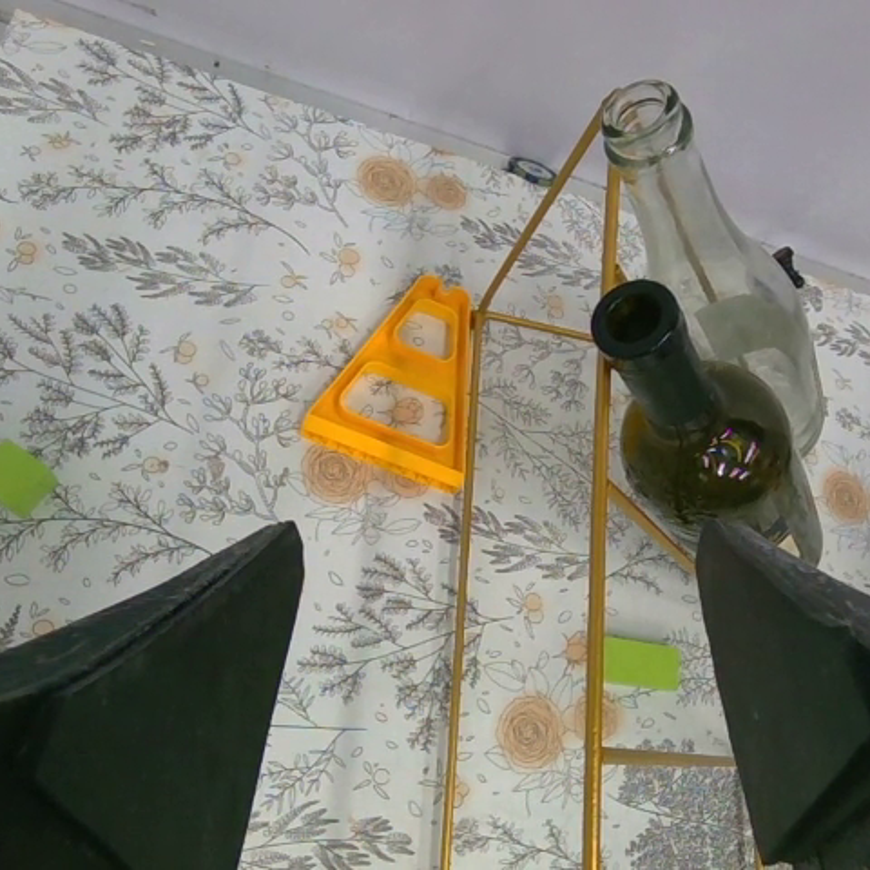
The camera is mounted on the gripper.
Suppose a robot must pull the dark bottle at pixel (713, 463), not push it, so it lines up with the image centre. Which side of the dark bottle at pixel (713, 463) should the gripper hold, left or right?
left
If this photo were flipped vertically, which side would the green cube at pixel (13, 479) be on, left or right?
left
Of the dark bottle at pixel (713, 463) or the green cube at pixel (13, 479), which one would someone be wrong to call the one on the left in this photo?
the dark bottle
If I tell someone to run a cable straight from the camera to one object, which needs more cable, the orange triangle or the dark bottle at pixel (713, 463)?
the orange triangle
